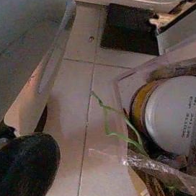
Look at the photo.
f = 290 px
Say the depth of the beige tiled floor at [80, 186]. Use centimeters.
The depth is 54.3 centimeters.
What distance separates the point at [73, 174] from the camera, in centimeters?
That's 55.6 centimeters.
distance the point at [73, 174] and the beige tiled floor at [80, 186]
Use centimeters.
They're about 2.7 centimeters apart.
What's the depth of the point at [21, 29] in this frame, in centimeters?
Estimated at 10.9 centimeters.
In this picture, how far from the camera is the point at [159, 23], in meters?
0.453 meters.
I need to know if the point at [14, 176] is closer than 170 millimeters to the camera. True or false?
True.
